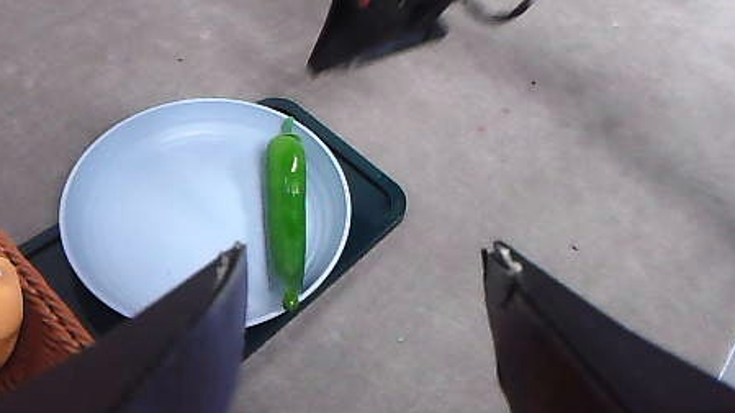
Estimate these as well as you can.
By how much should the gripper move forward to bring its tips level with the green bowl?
No green bowl visible.

